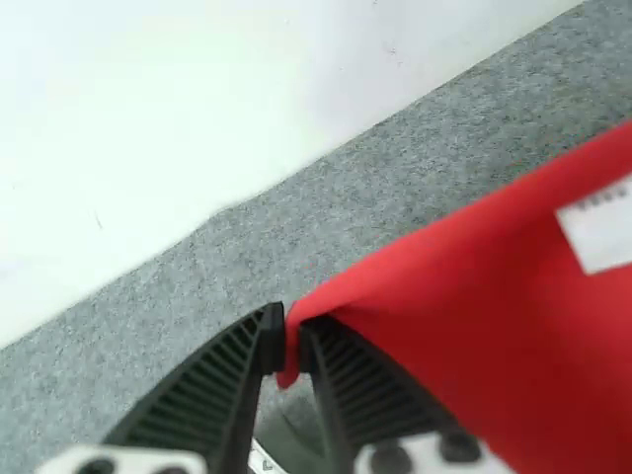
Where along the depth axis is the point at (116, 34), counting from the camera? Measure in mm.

250 mm

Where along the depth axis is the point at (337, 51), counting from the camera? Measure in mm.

252 mm

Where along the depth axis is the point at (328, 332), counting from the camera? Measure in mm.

117 mm

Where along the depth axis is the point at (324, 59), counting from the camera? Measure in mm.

254 mm

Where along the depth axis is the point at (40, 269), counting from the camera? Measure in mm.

271 mm

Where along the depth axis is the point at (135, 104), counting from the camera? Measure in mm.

266 mm

